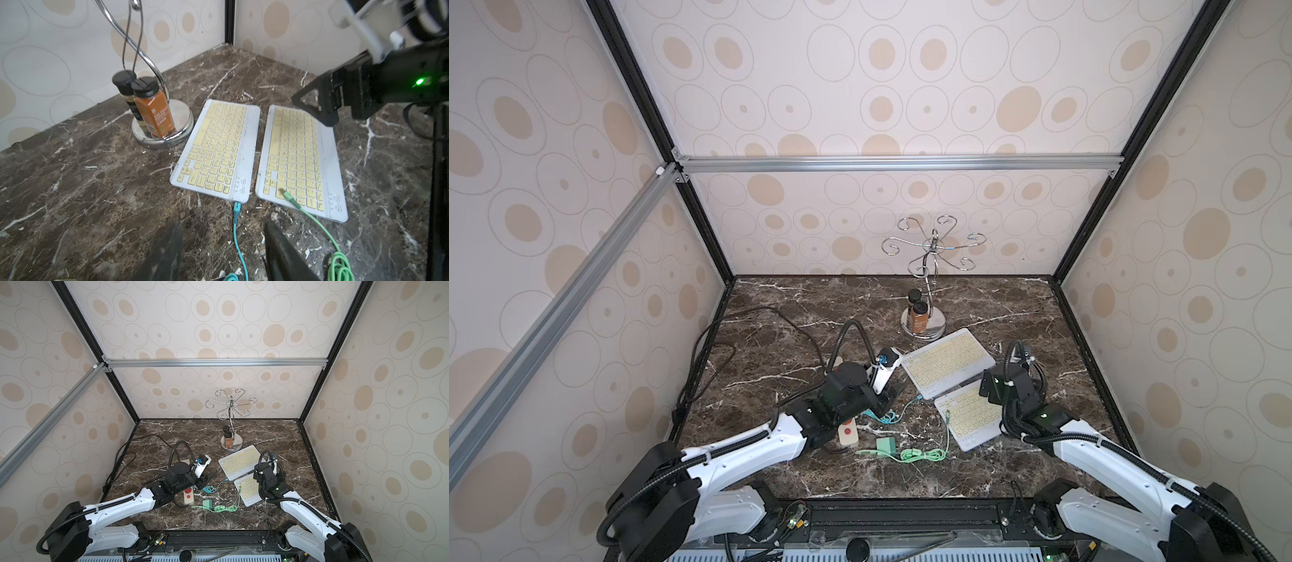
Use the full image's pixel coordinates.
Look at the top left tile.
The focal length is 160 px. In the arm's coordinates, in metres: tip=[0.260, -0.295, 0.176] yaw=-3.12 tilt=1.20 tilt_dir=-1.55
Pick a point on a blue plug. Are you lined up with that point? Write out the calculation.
Blue plug: at (236, 207)
Spot straight below the gripper: (223, 264)
Gap right in the picture: about 0.023 m
Gap up in the picture: about 0.070 m
Picture right, in the arm's axes = (cos(yaw), sin(yaw)) = (cos(-3.12), sin(-3.12)) = (-1.000, -0.022)
Picture up, in the arm's axes = (-sin(yaw), cos(yaw)) = (0.022, -1.000)
Move = gap right * picture right + gap up * picture up = 0.023 * (-1.000, -0.022) + 0.070 * (0.022, -1.000) = (-0.021, -0.071) m
New position = tip + move = (0.260, -0.295) + (-0.021, -0.071) = (0.239, -0.366) m
Distance to move = sqrt((-0.021)^2 + (-0.071)^2) = 0.074 m
Lined up (within 0.02 m)? 0.074 >= 0.02, so no
